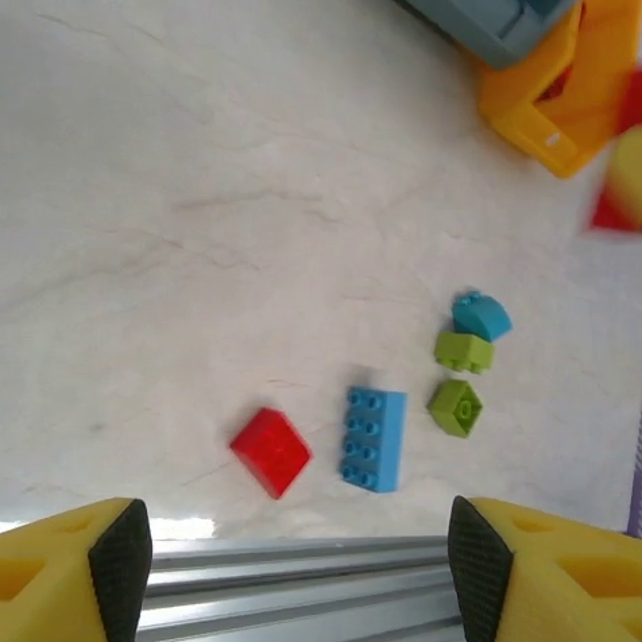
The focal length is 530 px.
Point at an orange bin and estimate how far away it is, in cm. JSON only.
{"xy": [592, 39], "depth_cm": 46.8}
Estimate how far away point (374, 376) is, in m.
0.37
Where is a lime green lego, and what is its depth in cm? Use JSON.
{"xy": [455, 405], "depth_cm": 38.8}
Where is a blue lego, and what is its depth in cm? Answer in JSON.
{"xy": [376, 412], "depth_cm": 33.2}
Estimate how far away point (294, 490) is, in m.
0.33
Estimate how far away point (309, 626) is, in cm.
33.8
